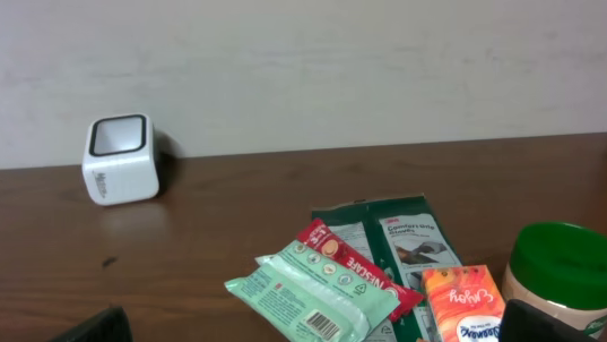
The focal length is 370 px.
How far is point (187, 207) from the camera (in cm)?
47.8
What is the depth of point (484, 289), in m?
0.276
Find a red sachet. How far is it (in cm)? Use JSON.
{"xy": [360, 270], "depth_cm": 33.1}
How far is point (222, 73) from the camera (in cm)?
55.6
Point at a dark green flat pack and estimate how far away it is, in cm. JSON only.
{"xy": [397, 240], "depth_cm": 37.2}
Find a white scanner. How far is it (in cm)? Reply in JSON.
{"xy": [121, 160], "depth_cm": 47.1}
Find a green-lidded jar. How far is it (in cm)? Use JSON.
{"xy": [571, 275], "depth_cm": 23.5}
